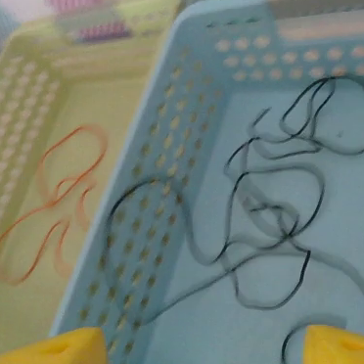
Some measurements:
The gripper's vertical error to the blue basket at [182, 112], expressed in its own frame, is 0.009 m up.
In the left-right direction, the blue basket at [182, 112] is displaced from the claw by 0.013 m left.
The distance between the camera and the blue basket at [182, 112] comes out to 0.269 m.
